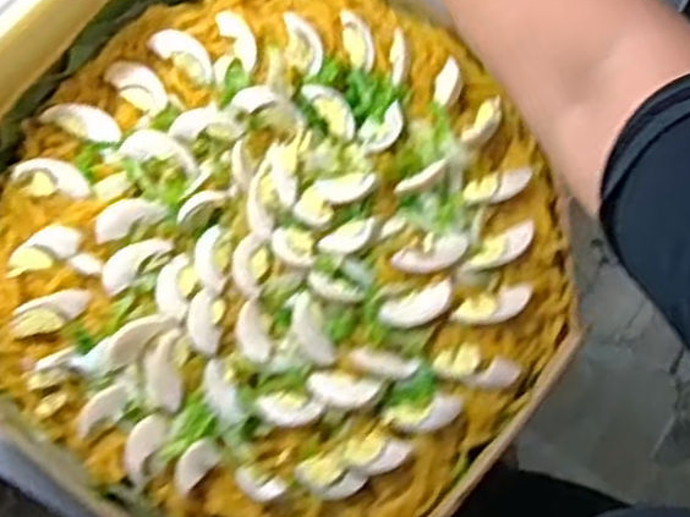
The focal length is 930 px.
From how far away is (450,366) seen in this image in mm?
569

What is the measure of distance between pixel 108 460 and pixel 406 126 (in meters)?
0.268

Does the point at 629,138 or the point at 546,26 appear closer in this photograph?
the point at 629,138

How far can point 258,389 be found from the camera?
0.569m

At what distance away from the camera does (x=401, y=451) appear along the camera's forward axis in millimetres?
563

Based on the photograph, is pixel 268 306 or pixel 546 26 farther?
pixel 268 306

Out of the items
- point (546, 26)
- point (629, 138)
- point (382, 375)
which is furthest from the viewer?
point (382, 375)

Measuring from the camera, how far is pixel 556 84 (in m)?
0.376

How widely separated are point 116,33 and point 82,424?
0.240 meters

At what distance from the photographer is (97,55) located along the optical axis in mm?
576

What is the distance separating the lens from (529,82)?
38.8 centimetres

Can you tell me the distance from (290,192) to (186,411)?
14.5 cm

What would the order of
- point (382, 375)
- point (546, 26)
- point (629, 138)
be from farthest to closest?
point (382, 375) → point (546, 26) → point (629, 138)

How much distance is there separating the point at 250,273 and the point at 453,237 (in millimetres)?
126

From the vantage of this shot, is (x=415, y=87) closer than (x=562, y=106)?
No

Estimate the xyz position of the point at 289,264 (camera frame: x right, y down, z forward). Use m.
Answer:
(-0.033, 0.003, 0.572)

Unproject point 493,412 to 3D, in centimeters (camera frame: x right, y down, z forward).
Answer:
(9.1, 9.3, 57.1)

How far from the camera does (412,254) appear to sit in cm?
57.4

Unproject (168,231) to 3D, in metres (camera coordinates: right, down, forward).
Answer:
(-0.107, -0.017, 0.575)

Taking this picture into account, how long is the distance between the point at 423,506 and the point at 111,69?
0.328 m

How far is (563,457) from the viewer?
4.258 feet

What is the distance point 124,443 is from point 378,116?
0.813 feet

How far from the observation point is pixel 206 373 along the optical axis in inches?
22.06
